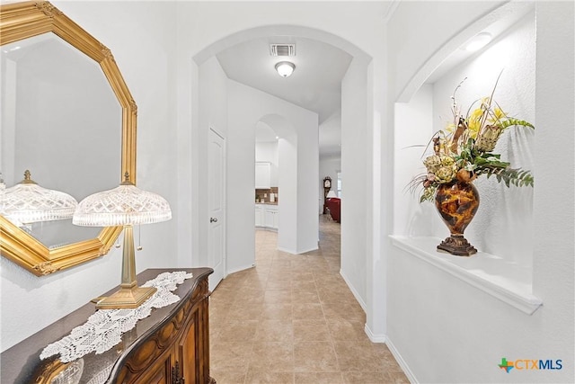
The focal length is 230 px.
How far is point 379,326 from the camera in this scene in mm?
2137

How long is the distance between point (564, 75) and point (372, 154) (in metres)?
1.44

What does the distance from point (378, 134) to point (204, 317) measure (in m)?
2.01

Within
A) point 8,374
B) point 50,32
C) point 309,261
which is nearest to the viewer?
point 8,374

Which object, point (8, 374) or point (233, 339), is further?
point (233, 339)

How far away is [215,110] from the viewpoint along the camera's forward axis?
3.19 metres

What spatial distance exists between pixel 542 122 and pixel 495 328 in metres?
0.83

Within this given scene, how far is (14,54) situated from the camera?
856mm

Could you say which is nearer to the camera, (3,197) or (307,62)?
(3,197)

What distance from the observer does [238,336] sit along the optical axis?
7.24 ft

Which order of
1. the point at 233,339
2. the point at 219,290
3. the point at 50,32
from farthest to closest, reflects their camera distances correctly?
the point at 219,290, the point at 233,339, the point at 50,32

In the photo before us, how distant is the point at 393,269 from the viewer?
196 centimetres

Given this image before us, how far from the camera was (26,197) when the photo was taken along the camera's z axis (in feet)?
2.87

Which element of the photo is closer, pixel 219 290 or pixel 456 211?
pixel 456 211

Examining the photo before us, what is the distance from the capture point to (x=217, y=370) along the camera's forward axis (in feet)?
5.91

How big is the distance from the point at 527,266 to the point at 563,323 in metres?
0.53

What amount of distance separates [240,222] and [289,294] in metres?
1.50

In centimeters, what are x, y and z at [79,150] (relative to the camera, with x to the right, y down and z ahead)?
(-100, -20, 113)

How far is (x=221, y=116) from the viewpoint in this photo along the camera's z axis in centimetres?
347

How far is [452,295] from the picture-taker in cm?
125

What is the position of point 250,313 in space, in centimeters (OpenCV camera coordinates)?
(-42, 135, 262)

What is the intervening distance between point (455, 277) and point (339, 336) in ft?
4.56

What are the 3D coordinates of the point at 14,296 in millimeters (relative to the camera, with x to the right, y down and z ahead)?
(-978, 374, 841)
